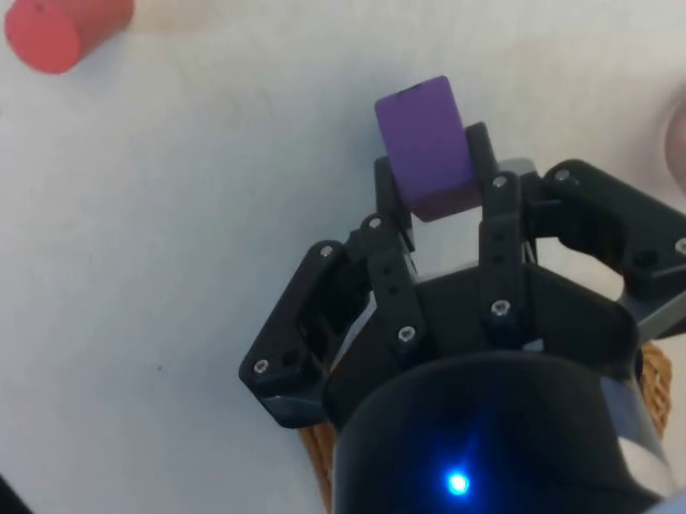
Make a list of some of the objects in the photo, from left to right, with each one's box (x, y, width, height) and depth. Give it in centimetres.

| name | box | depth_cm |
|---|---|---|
| red cylinder | [5, 0, 129, 74] | 24.1 |
| brown wicker basket | [300, 344, 372, 168] | 35.8 |

